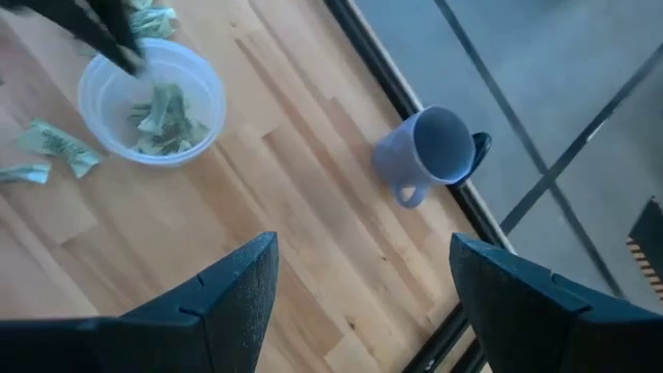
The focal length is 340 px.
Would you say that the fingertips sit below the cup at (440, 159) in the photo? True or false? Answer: True.
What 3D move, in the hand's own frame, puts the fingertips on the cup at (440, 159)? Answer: Go 11.4 centimetres right, 5.6 centimetres down and 30.1 centimetres forward.
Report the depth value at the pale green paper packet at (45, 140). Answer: Somewhere near 30.2 centimetres.
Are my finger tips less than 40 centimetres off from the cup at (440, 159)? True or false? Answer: True
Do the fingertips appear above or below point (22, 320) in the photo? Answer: In the photo, the fingertips are above point (22, 320).
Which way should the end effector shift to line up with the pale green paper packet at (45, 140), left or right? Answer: Left, I think.
